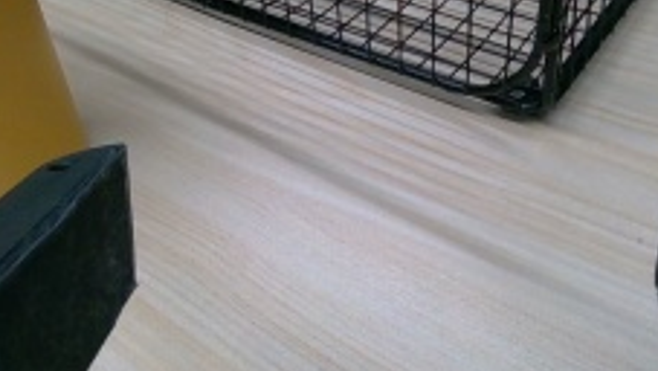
Figure out whether the point at (531,59) or the point at (386,71) is nearer the camera. point at (531,59)
Figure out whether the point at (476,94) or the point at (134,294) is nearer the camera. point at (134,294)
Need depth of the point at (502,299) from the camera. (Unit: cm) A rough figure will do. 17
